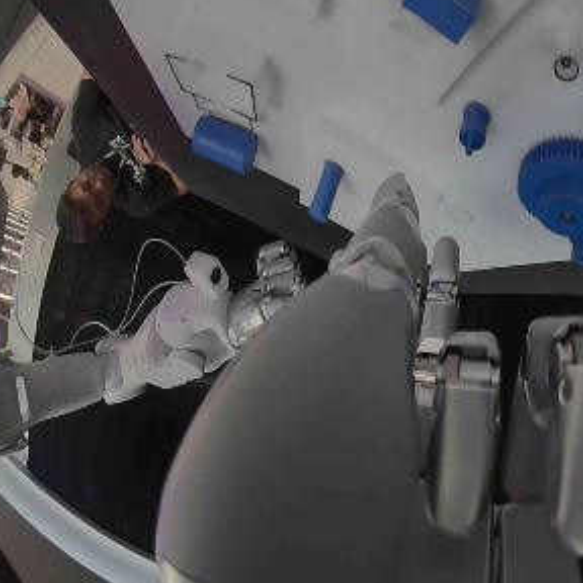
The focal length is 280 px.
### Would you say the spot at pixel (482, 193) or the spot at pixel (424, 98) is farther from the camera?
the spot at pixel (482, 193)

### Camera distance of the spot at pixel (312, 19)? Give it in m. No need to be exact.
around 0.11 m

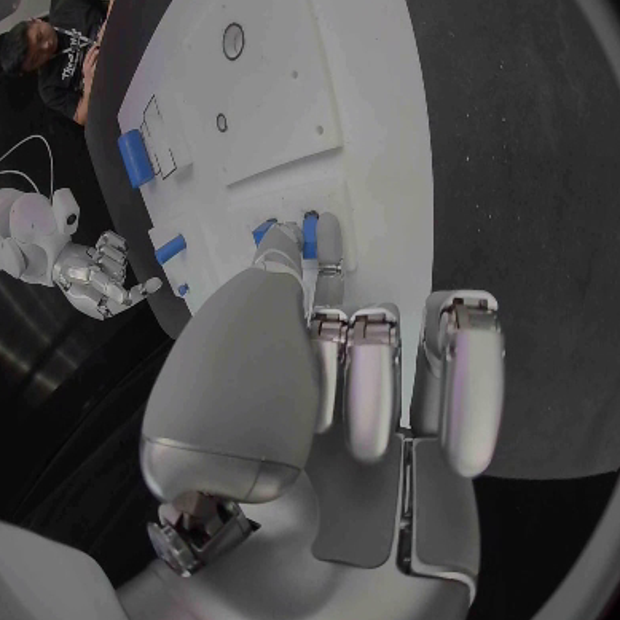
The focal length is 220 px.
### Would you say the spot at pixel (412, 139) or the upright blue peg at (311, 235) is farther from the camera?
the upright blue peg at (311, 235)

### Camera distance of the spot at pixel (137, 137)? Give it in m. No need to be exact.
around 0.18 m

